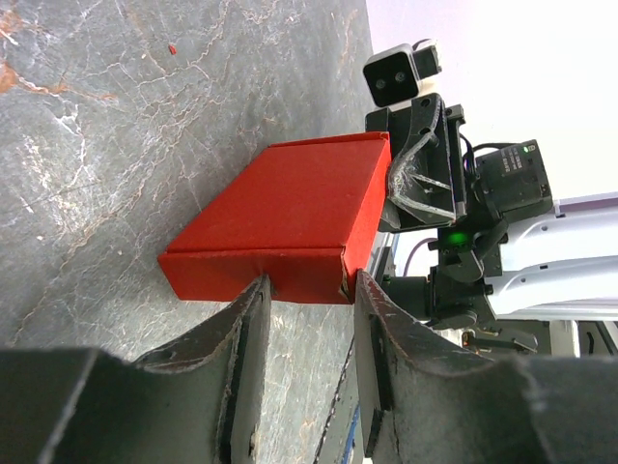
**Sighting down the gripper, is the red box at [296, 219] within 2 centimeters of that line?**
yes

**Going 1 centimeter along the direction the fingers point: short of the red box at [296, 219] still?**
yes

